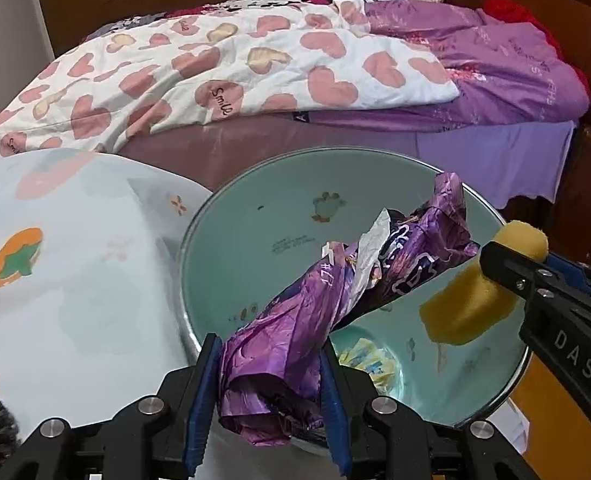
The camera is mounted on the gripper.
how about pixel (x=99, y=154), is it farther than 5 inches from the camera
yes

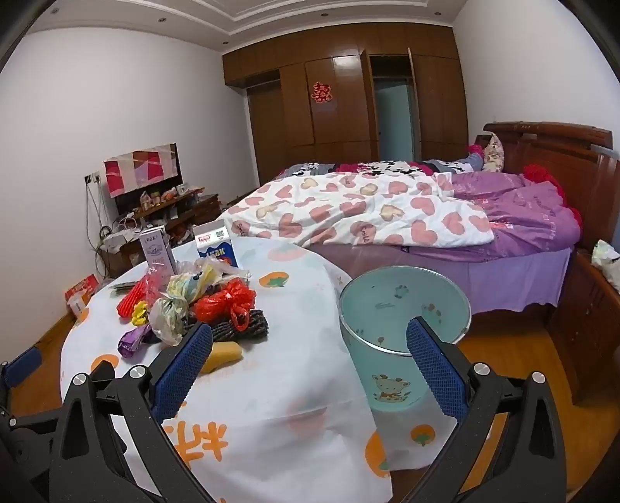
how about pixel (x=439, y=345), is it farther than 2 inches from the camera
yes

